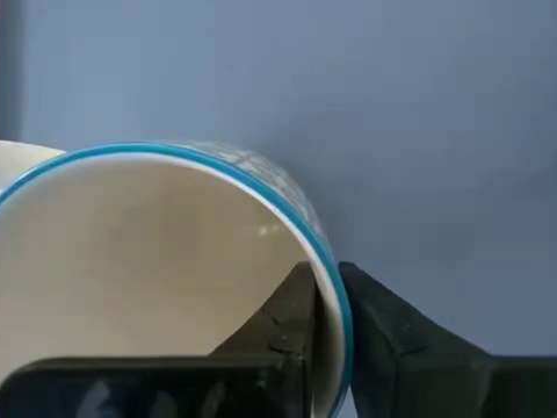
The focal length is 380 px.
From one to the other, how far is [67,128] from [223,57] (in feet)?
0.274

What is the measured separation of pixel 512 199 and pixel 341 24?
104 millimetres

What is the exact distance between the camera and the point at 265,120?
0.552 feet

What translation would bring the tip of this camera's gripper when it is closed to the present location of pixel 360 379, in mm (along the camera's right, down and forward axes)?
(3, 15, -33)

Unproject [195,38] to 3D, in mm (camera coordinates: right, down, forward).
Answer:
(-37, -75, 167)

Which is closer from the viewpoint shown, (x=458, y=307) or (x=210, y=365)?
(x=210, y=365)

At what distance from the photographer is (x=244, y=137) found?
0.562 ft

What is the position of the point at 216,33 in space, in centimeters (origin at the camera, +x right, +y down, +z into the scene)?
(-2.7, -7.7, 16.6)

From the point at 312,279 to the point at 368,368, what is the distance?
2.4 centimetres

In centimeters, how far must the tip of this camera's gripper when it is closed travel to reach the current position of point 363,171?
7.1

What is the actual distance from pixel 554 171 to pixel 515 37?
0.057 meters

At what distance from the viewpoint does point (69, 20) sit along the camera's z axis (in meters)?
0.175

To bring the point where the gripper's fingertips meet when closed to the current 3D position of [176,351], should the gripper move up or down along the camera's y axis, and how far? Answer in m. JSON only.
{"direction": "down", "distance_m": 0.025}

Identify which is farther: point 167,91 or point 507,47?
point 167,91

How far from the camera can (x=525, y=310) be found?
16.3cm

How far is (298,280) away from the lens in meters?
0.092

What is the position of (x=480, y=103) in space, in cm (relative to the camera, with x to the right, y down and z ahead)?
(8.4, -4.4, 15.3)

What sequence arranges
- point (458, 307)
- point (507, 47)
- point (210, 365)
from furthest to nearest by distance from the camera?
point (458, 307) > point (507, 47) > point (210, 365)

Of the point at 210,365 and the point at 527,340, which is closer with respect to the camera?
the point at 210,365

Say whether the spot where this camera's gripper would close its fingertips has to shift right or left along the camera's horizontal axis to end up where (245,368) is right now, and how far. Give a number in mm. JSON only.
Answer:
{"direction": "left", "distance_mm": 17}

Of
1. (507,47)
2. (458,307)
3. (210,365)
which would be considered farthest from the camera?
(458,307)

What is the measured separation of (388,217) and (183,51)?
0.117 meters

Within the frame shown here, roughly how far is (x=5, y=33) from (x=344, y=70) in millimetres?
161

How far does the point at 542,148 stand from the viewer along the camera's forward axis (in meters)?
0.152

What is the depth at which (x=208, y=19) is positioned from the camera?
165mm

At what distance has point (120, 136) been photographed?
18.2 centimetres

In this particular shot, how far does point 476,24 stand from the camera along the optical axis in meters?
0.148
